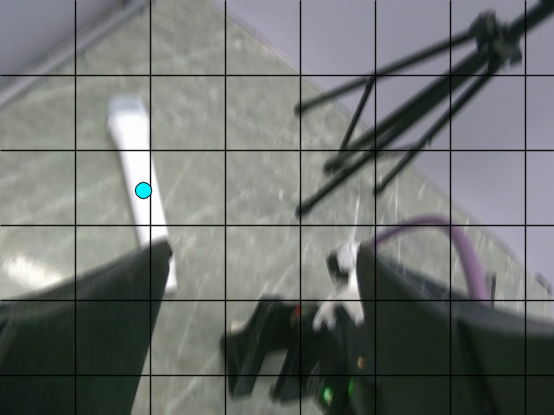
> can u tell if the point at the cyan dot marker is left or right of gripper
Left.
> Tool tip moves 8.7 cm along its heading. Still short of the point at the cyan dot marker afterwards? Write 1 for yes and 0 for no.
1
